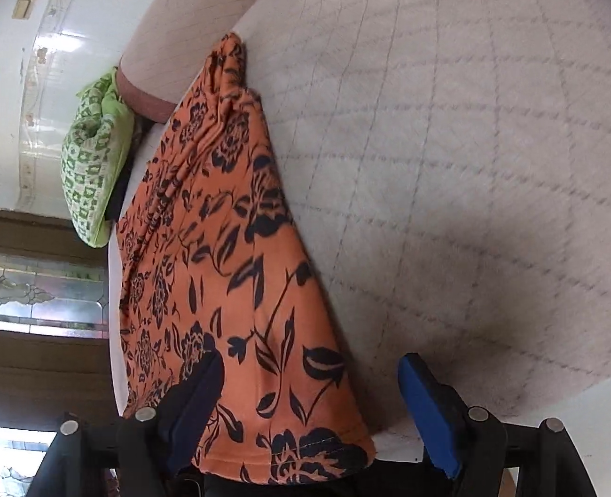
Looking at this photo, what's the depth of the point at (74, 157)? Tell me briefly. The camera is 0.522 m from the point at (74, 157).
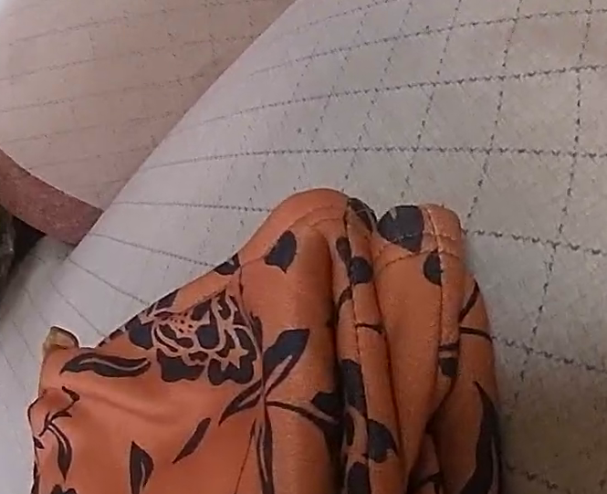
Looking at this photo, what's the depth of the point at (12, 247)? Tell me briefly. The camera is 0.630 m from the point at (12, 247).
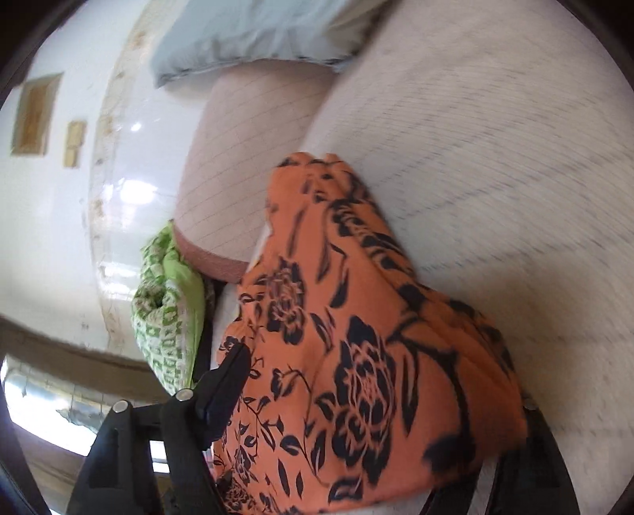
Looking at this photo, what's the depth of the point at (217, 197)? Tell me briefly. The camera is 0.425 m from the point at (217, 197).
